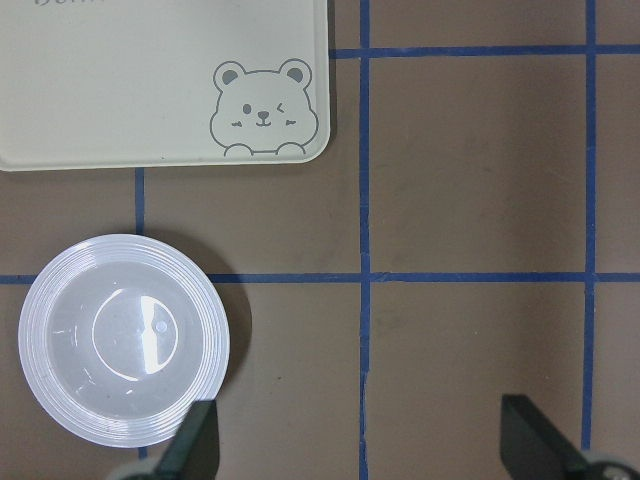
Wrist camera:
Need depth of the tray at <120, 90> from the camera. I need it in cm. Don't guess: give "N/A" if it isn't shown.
~50.1 cm
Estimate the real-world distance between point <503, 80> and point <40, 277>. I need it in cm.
~52.3 cm
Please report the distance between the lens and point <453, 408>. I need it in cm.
~49.9 cm
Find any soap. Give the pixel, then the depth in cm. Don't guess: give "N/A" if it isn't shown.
N/A
